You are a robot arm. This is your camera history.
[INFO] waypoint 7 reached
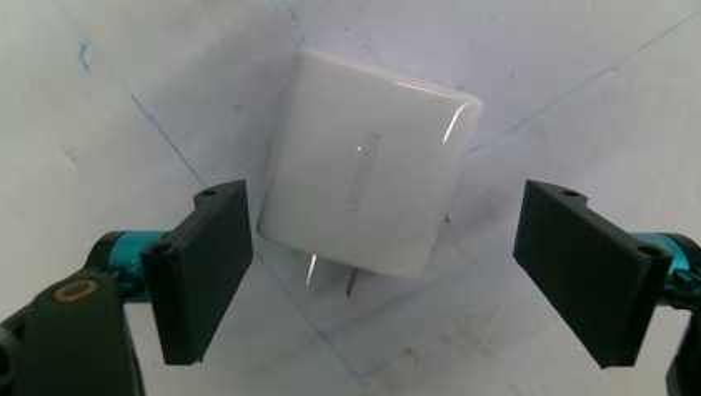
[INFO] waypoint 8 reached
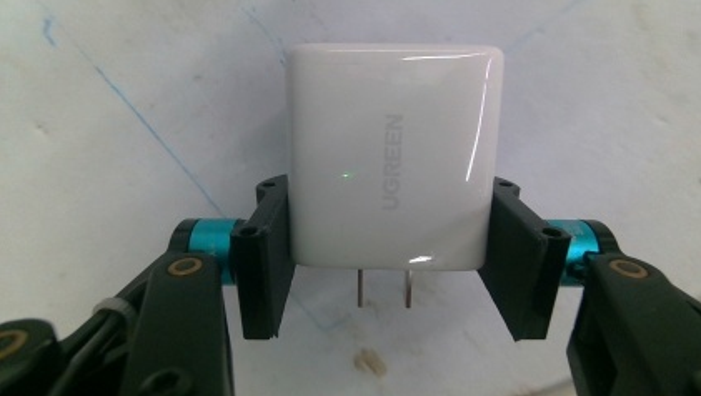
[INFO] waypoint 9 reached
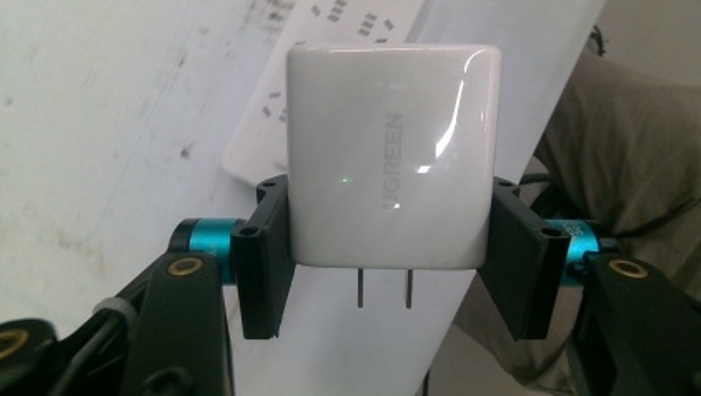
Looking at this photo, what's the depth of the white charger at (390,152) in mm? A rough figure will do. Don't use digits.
Ninety-one millimetres.
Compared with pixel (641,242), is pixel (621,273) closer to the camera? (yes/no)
Yes.
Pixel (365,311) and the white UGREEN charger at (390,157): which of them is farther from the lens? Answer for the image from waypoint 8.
Pixel (365,311).
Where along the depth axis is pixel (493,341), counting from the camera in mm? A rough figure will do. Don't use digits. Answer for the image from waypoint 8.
One hundred forty millimetres.
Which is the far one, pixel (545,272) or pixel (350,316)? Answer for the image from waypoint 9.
Pixel (350,316).
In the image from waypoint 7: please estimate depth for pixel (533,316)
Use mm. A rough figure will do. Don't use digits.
One hundred twenty-three millimetres.
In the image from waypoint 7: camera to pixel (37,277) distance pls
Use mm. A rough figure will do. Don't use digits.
One hundred thirty-two millimetres.
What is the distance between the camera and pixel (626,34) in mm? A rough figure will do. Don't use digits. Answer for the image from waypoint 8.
One hundred nine millimetres.
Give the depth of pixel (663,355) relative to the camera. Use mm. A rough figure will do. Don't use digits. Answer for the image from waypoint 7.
One hundred twenty-three millimetres.
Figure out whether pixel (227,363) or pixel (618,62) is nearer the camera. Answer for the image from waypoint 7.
Pixel (618,62).
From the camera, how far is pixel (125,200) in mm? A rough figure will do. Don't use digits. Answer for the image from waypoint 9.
Two hundred ninety-four millimetres.
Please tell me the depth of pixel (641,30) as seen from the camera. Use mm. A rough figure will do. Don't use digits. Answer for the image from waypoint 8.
One hundred eight millimetres.
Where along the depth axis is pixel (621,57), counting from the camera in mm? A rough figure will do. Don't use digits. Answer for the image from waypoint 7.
One hundred two millimetres.
